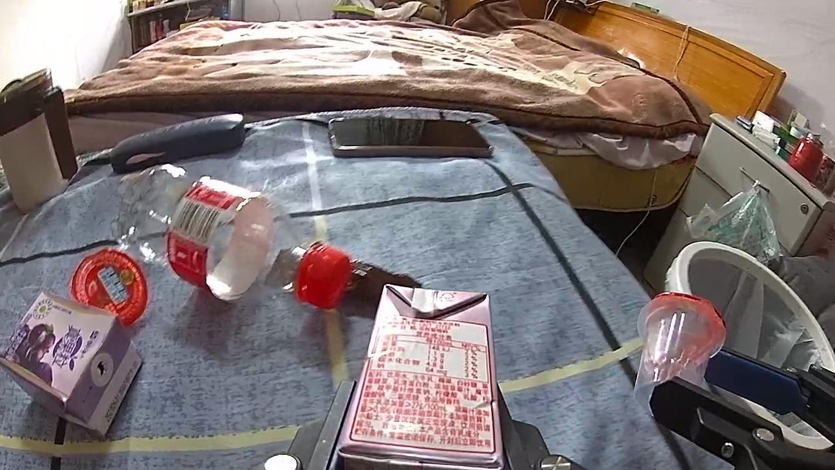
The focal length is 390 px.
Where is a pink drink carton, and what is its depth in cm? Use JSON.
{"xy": [428, 379], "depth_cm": 9.6}
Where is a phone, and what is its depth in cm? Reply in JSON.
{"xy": [408, 136], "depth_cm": 36.2}
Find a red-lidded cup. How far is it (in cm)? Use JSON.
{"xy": [109, 282], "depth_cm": 16.3}
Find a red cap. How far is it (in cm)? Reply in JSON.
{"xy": [322, 276], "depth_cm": 17.7}
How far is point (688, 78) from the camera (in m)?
1.05
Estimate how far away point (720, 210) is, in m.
0.71
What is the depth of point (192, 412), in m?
0.15
